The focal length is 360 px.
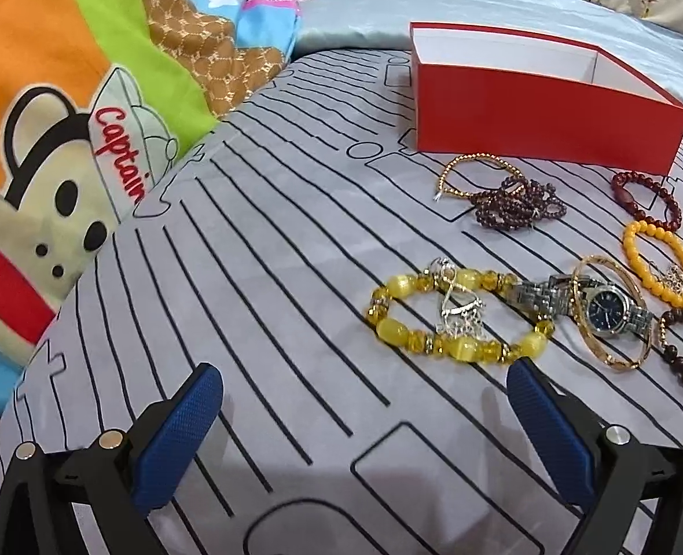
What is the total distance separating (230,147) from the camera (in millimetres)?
266

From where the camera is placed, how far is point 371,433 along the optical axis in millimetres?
123

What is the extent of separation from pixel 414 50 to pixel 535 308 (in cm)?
20.5

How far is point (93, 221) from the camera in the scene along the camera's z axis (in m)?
0.21

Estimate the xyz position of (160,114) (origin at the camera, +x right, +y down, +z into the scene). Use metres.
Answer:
(-0.154, -0.133, 0.248)

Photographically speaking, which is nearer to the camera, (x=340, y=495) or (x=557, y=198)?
(x=340, y=495)

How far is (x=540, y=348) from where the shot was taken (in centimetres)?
13.0

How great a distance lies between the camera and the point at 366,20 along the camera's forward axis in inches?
17.03

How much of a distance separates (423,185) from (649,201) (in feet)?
0.57

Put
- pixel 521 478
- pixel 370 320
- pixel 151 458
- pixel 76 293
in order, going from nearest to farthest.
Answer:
pixel 151 458 < pixel 521 478 < pixel 370 320 < pixel 76 293

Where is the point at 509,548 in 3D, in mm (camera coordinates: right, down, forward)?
(55, 95, 85)

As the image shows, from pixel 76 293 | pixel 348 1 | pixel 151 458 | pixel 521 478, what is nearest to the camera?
pixel 151 458

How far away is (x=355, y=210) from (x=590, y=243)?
13.9 centimetres

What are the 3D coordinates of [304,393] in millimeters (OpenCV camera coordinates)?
(-15, 46, 136)

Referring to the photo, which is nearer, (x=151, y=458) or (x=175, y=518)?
(x=151, y=458)

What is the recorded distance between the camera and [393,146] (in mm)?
241

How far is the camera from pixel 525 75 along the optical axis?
0.17 metres

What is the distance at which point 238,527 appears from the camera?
3.99 inches

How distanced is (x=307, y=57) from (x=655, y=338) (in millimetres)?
497

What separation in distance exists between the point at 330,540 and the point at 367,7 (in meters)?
0.72

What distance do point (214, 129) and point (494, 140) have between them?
24.3cm

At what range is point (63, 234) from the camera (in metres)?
0.18
